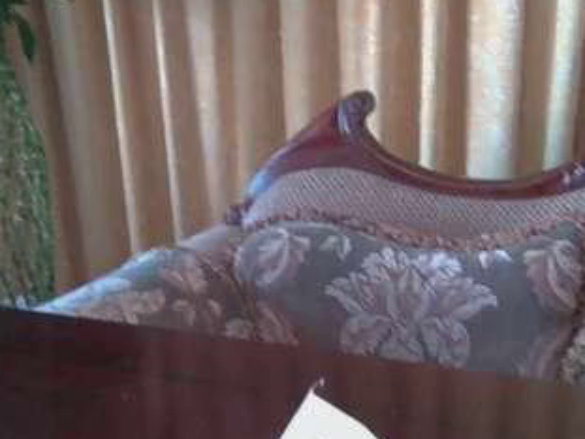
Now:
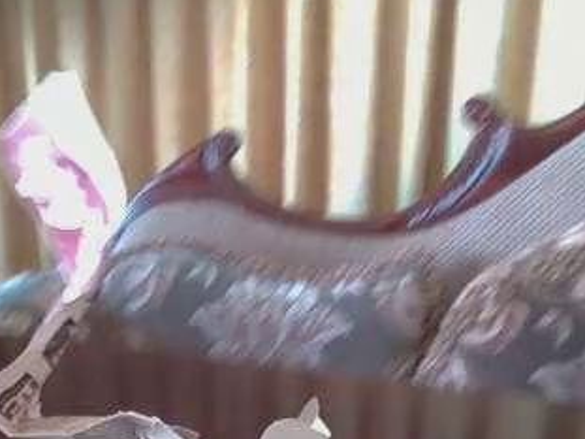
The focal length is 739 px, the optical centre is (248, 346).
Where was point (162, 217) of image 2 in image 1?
[294, 185]
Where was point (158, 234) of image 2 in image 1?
[291, 203]
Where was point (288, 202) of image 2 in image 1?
[426, 166]
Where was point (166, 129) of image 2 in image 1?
[295, 94]
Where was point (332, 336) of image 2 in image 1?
[479, 306]
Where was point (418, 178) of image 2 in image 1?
[569, 130]
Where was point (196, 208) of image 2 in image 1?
[329, 174]
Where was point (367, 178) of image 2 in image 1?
[511, 137]
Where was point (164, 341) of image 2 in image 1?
[298, 315]
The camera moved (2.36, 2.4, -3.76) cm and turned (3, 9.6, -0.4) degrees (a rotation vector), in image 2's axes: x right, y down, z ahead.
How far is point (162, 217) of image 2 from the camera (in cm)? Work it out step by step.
In image 1: (294, 185)
Lens distortion: small
With the camera's turn undone = (294, 185) rotated by (-3, -9.6, 0.4) degrees = (171, 225)
Shift in x = 171 − 162 = 9 px, too small to triangulate
Estimated depth ≈ 171.7 cm
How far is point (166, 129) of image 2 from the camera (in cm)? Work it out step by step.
In image 1: (295, 94)
Lens distortion: small
With the camera's turn undone = (295, 94) rotated by (-3, -9.6, 0.4) degrees = (173, 136)
Shift in x = 173 − 166 = 7 px, too small to triangulate
Estimated depth ≈ 229.6 cm
